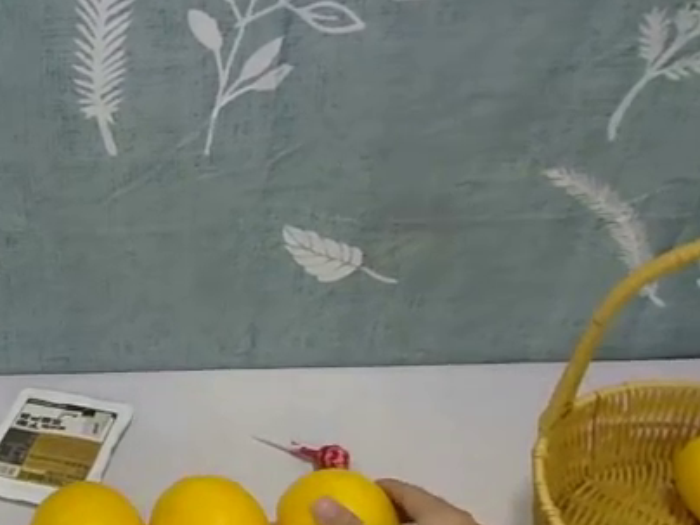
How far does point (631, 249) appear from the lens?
0.76 meters

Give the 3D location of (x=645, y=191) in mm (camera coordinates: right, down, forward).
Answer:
(212, -61, 729)

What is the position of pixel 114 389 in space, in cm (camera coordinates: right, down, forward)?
(-19.4, 11.9, 69.8)

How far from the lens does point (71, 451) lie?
62.1 cm

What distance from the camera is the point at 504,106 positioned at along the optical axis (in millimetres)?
656

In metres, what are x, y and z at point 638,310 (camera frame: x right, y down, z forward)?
(0.231, 0.044, 0.814)

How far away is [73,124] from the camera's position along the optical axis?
22.40 inches

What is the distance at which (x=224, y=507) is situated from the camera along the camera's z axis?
52.8 cm

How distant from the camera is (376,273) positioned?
0.72m

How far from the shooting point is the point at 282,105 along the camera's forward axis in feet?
2.01

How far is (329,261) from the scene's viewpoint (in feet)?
2.31

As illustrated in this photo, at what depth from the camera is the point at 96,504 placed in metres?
0.52
